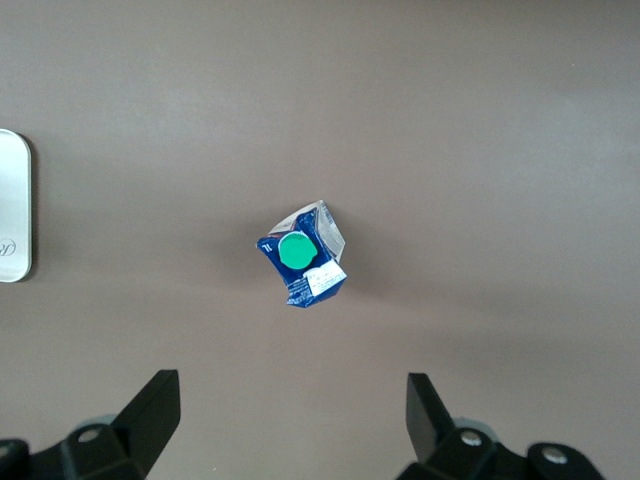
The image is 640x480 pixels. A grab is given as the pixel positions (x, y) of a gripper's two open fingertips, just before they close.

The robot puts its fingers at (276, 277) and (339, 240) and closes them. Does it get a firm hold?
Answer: Yes

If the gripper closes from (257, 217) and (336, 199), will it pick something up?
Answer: No

